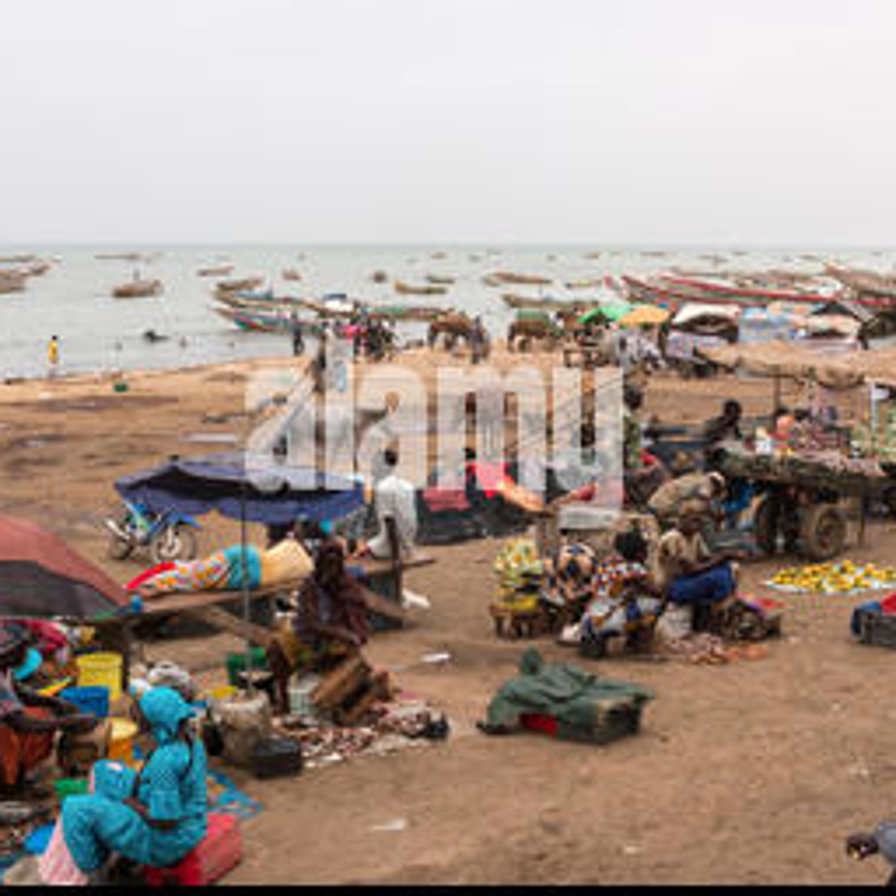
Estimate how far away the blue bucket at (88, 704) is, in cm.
803.1
